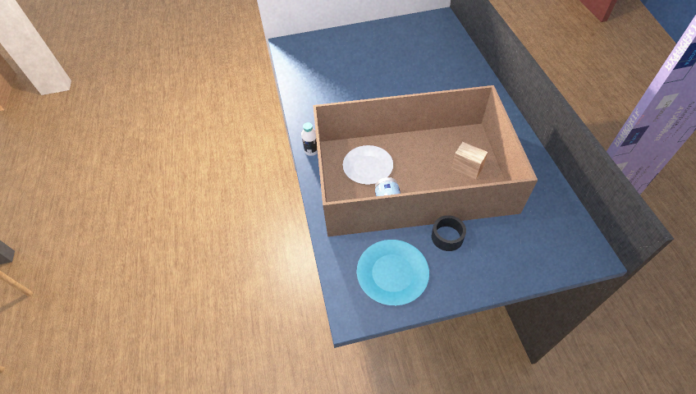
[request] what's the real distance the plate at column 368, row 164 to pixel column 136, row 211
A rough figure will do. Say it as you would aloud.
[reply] one hundred sixty-nine centimetres
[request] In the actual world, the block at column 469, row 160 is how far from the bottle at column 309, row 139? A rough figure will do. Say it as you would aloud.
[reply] fifty-two centimetres
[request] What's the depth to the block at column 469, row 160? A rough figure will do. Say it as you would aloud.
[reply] one hundred thirty-nine centimetres
